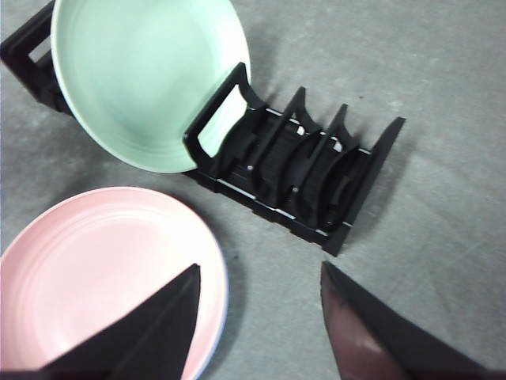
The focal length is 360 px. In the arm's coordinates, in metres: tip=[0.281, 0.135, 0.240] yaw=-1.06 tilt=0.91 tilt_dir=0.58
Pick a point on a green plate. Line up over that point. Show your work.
Green plate: pixel (139, 65)
Where the gripper would land: (280, 351)
Gap right in the picture ≈ -0.122 m
Gap up in the picture ≈ 0.231 m
Picture right, in the arm's axes = (cos(yaw), sin(yaw)) = (cos(-1.06), sin(-1.06)) = (0.489, -0.872)
Picture up, in the arm's axes = (-sin(yaw), cos(yaw)) = (0.872, 0.489)
Move = gap right × picture right + gap up × picture up = -0.122 × (0.489, -0.872) + 0.231 × (0.872, 0.489) = (0.142, 0.219) m
Target = tip + move = (0.281, 0.135) + (0.142, 0.219) = (0.423, 0.354) m
Distance to move = √(0.142² + 0.219²) = 0.261 m
Lined up before moving (within 0.02 m)? 0.261 ≥ 0.02, so no
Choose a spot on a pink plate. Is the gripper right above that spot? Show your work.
Pink plate: pixel (104, 248)
Where the gripper would land: (280, 351)
Gap right in the picture ≈ -0.167 m
Gap up in the picture ≈ 0.089 m
Picture right, in the arm's axes = (cos(yaw), sin(yaw)) = (cos(-1.06), sin(-1.06)) = (0.489, -0.872)
Picture up, in the arm's axes = (-sin(yaw), cos(yaw)) = (0.872, 0.489)
Move = gap right × picture right + gap up × picture up = -0.167 × (0.489, -0.872) + 0.089 × (0.872, 0.489) = (-0.004, 0.189) m
Target = tip + move = (0.281, 0.135) + (-0.004, 0.189) = (0.277, 0.324) m
Distance to move = √((-0.004)² + 0.189²) = 0.189 m
Lined up (within 0.02 m)? 0.189 ≥ 0.02, so no
